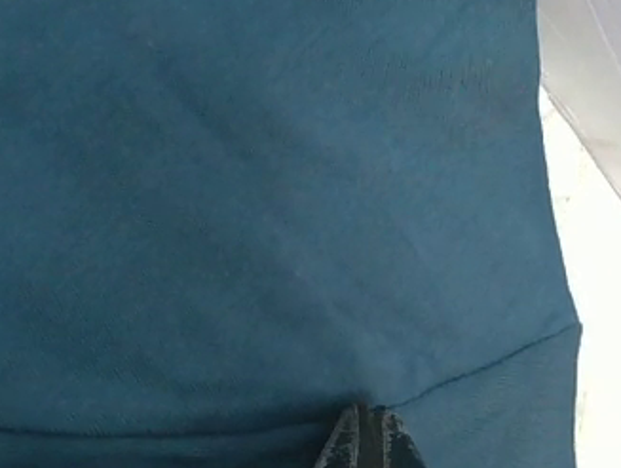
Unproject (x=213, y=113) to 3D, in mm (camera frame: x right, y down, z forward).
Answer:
(-16, -20, 130)

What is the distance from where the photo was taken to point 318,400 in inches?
5.55

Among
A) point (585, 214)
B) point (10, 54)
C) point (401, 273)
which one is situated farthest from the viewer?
point (585, 214)

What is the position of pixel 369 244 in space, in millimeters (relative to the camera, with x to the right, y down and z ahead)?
(12, 2, 151)

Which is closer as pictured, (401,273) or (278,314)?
(278,314)

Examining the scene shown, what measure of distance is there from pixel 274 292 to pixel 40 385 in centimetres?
4.3

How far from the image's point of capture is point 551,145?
19.6 cm

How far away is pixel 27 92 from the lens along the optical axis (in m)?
0.111

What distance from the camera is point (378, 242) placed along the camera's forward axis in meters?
0.153

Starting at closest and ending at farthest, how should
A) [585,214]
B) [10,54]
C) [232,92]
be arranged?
[10,54], [232,92], [585,214]

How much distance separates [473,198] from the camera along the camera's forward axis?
171mm

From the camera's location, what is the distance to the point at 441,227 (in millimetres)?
164

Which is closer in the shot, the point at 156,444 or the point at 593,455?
the point at 156,444

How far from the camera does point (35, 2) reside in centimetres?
11.2

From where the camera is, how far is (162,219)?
0.124 metres

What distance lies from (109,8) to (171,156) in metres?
0.023

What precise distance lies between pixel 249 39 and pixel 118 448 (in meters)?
0.072

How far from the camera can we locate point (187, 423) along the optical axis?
0.126 meters

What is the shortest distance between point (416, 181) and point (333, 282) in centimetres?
3.1

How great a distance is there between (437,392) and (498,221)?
0.044 metres

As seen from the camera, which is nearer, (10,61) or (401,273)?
(10,61)

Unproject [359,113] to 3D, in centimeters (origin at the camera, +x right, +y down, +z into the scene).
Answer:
(1.0, -2.3, 15.0)

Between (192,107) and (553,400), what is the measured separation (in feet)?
0.404
